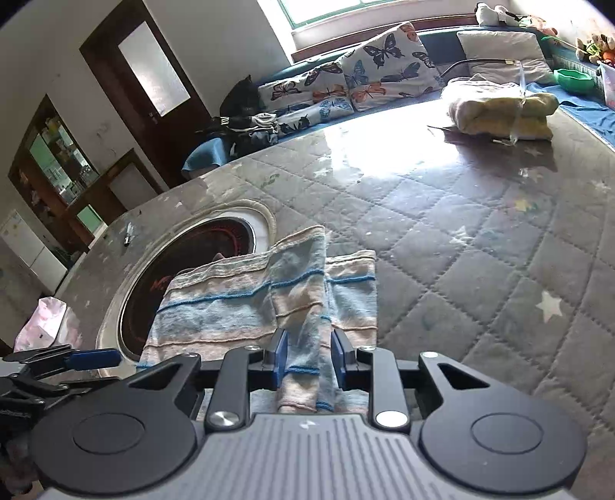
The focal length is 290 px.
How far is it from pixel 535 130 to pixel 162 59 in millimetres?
2974

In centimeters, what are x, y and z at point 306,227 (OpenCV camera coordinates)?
(-0.1, -4.3, 30.6)

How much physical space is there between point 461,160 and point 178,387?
1.107ft

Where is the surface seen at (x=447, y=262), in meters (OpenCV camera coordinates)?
(0.108, -0.004, 0.202)

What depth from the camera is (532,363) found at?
0.12m

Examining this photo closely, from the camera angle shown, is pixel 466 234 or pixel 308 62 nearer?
pixel 466 234

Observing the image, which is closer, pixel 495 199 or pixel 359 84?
pixel 495 199

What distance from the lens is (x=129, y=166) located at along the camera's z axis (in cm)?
242.5

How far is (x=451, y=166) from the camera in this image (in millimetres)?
278

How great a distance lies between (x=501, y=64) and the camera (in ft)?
3.58

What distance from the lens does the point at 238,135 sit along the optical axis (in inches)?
58.77

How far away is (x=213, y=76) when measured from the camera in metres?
1.76

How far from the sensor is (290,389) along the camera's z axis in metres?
0.13

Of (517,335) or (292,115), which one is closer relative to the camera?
(517,335)

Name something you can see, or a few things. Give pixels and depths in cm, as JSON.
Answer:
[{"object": "cloth", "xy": [300, 292], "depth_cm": 17.4}, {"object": "quilted table", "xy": [480, 269], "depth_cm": 18.5}]

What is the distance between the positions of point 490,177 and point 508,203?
0.154 feet

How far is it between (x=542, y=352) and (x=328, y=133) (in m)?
0.48

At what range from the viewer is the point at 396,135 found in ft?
1.24
